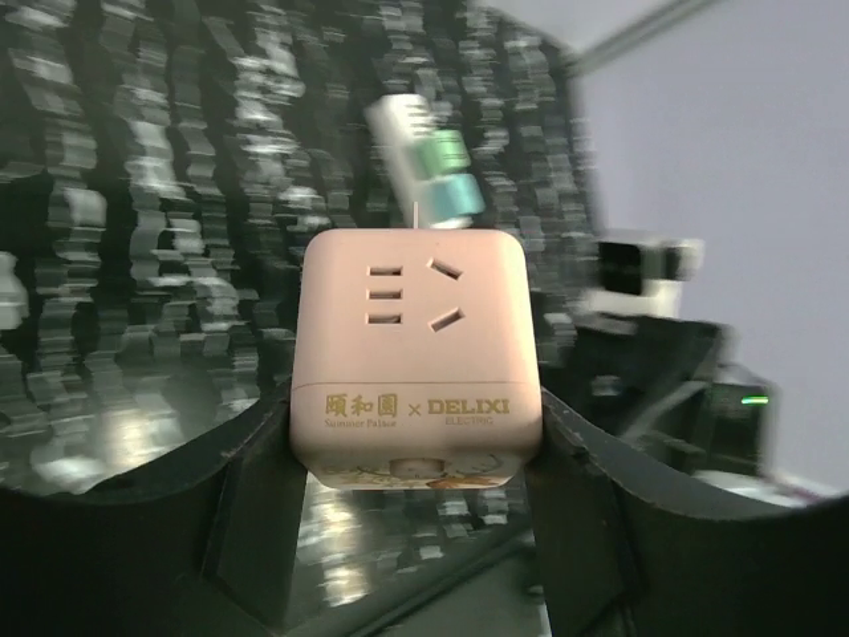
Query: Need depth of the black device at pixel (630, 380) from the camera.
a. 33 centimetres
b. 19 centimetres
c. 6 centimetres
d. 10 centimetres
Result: a
